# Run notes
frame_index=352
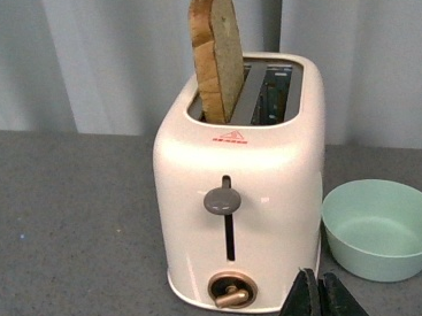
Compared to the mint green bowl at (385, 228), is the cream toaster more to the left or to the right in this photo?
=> left
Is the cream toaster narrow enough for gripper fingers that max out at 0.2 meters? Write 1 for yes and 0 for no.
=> 1
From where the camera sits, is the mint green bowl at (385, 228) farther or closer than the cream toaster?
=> farther
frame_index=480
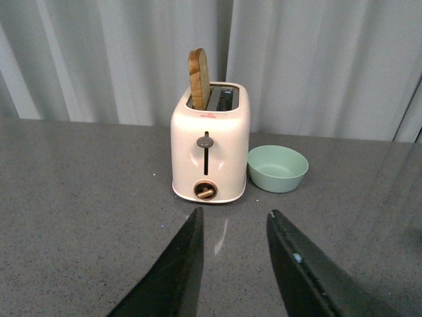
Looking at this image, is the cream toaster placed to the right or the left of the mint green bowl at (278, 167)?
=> left
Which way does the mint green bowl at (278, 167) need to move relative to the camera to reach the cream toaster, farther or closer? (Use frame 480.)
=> closer
